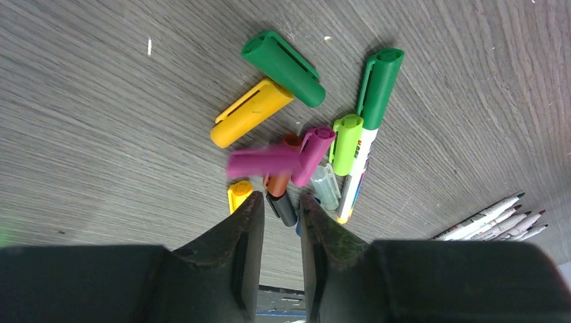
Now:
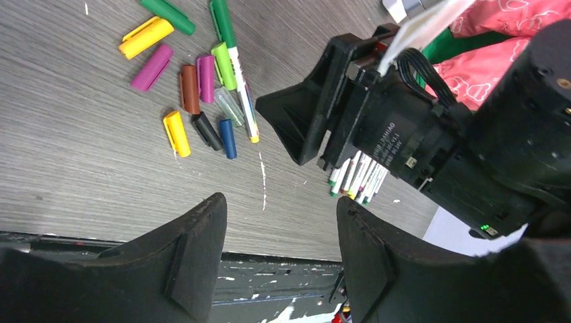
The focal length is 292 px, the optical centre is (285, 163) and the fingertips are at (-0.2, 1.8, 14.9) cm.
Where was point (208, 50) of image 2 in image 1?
[330, 120]
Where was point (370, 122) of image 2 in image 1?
out of view
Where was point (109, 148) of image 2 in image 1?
[150, 203]
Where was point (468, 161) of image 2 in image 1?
out of view
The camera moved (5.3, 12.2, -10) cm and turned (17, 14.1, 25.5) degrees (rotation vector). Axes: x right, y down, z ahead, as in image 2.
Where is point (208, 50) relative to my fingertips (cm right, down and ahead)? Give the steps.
Match in image 1: (330, 120)
Lens distortion: small
Without the rotation = (330, 120) rotated by (-17, -14.1, -25.5) degrees = (256, 206)
Parallax in y = 206 - 50 = 156 px
Pixels from centre = 206 - 163 = 43 px
Depth = (focal length · move down - pixels from centre · move ahead) / parallax = (292 · 12.2 - 43 · (-10)) / 156 = (3562.4 - (-430)) / 156 = 3992.4 / 156 = 25.6 cm
Right of the camera = (x - centre x) · depth / focal length = (208 - 285) · 25.6 / 292 = -6.8 cm
Down from the camera = (y - centre y) · depth / focal length = (50 - 163) · 25.6 / 292 = -9.9 cm
From the fingertips = (right, down, depth) - fingertips = (-6.8, -9.9, 25.6) - (-0.2, 1.8, 14.9) = (-6.6, -11.7, 10.7) cm
Between the fingers? no
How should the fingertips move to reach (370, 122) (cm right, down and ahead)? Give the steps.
Match in image 1: out of view, so can't triangulate
Depth ≈ 19.0 cm
Right of the camera = (x - centre x) · depth / focal length = (370 - 285) · 19.0 / 292 = 5.5 cm
Down from the camera = (y - centre y) · depth / focal length = (122 - 163) · 19.0 / 292 = -2.7 cm
From the fingertips = (right, down, depth) - fingertips = (5.5, -2.7, 19.0) - (-0.2, 1.8, 14.9) = (5.7, -4.5, 4.1) cm
Between the fingers? no
